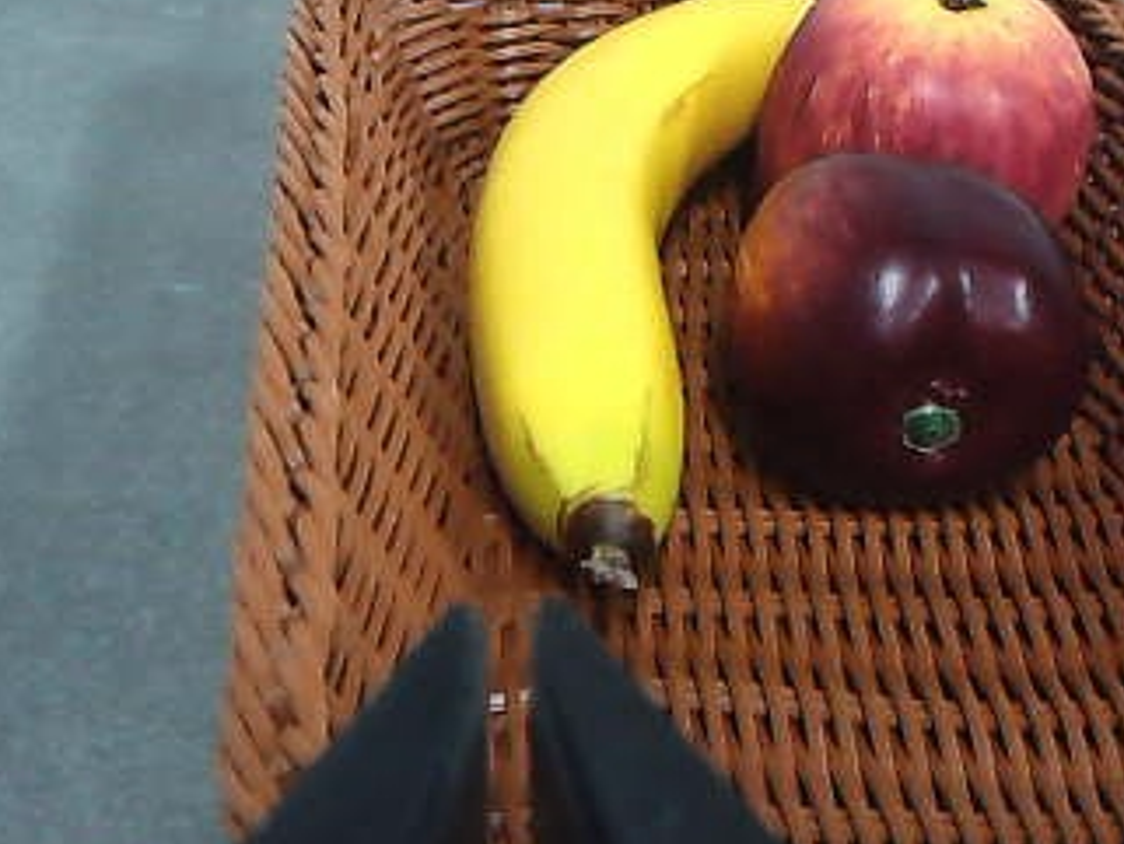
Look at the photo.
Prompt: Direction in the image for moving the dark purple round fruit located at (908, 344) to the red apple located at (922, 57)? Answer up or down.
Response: up

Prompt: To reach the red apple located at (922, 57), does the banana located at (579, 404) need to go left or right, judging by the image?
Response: right

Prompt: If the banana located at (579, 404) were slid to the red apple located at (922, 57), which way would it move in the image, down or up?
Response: up

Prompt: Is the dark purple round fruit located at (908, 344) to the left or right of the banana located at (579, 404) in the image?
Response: right

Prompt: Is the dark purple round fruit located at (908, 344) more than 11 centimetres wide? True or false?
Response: False.

